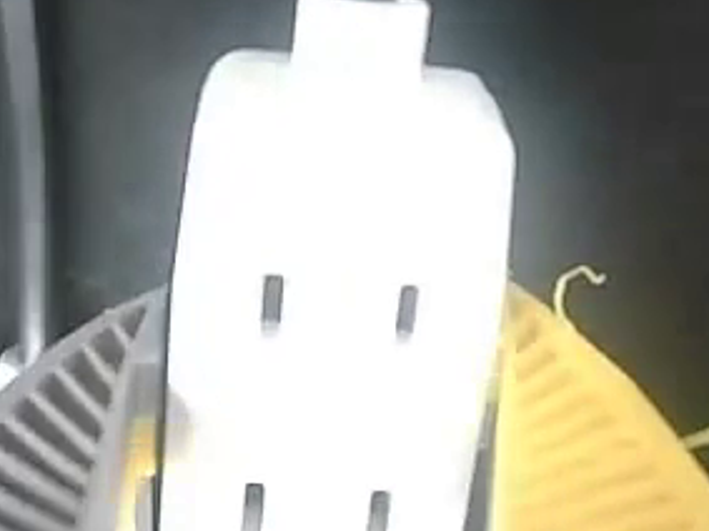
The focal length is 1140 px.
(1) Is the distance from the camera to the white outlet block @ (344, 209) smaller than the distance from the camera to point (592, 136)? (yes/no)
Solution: yes
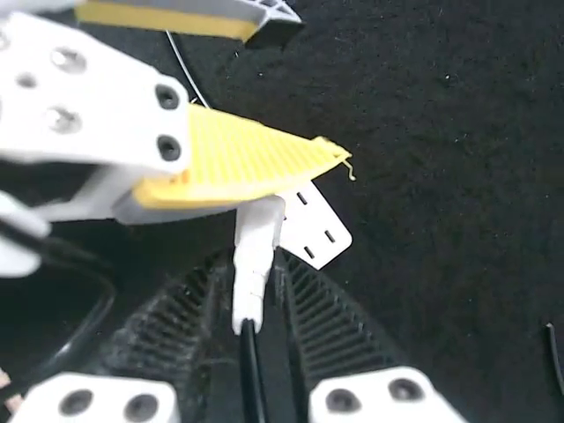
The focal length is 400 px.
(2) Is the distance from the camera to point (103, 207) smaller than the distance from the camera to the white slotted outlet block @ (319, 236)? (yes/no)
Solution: yes
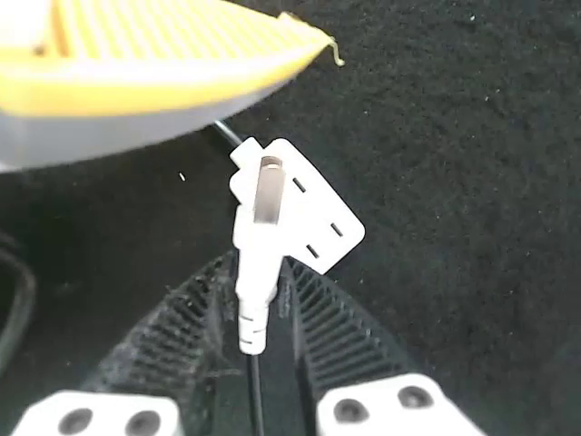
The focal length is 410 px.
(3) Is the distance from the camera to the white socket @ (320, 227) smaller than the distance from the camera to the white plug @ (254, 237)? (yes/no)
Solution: no
